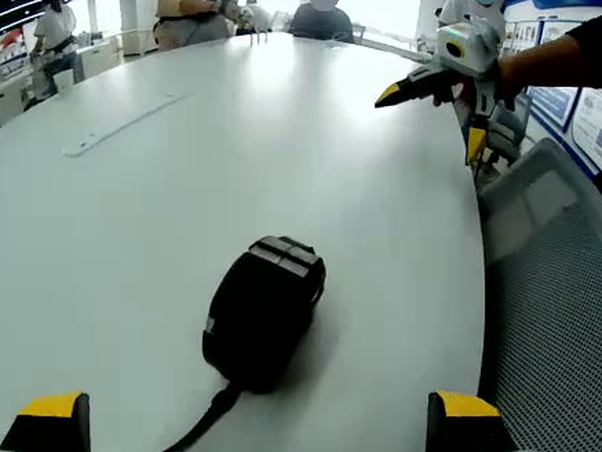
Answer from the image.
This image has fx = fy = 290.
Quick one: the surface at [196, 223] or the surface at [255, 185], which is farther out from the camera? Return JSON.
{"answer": "surface at [255, 185]"}
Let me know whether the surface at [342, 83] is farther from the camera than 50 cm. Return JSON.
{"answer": true}
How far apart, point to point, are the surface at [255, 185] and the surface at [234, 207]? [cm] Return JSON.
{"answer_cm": 4.5}
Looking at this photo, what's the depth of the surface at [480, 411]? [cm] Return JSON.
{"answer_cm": 7.6}
